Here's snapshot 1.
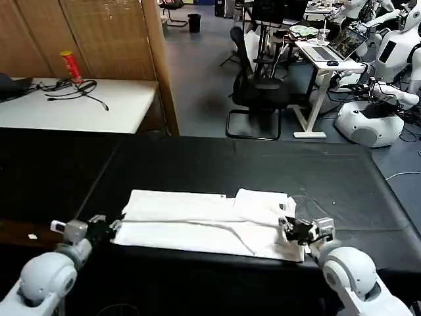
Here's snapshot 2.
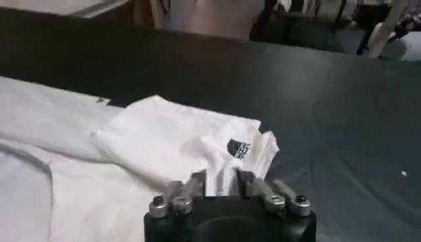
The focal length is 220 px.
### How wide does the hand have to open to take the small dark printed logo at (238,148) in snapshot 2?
24 mm

